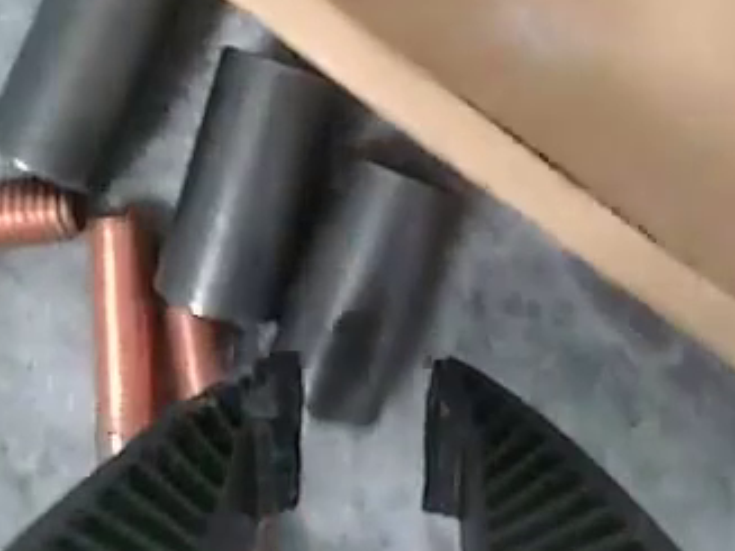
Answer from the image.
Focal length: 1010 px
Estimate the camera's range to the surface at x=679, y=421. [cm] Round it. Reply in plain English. The depth at the surface at x=679, y=421 is 15cm.
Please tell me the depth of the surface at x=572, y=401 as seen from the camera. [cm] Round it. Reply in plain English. The estimated depth of the surface at x=572, y=401 from the camera is 15cm.
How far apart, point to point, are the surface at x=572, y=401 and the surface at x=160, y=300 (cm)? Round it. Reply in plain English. The actual distance between the surface at x=572, y=401 and the surface at x=160, y=300 is close to 6cm.
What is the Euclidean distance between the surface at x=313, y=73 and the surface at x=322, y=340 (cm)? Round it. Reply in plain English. Measured point to point, the surface at x=313, y=73 and the surface at x=322, y=340 are 4cm apart.
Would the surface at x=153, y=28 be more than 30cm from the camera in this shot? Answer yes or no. No.
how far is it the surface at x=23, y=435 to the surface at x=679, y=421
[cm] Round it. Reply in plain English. The direct distance between the surface at x=23, y=435 and the surface at x=679, y=421 works out to 10cm.
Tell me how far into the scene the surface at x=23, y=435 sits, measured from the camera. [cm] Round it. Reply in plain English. The camera is separated from the surface at x=23, y=435 by 16cm.
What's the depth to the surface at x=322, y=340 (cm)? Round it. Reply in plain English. From the viewpoint of this photo, the surface at x=322, y=340 is 14cm away.
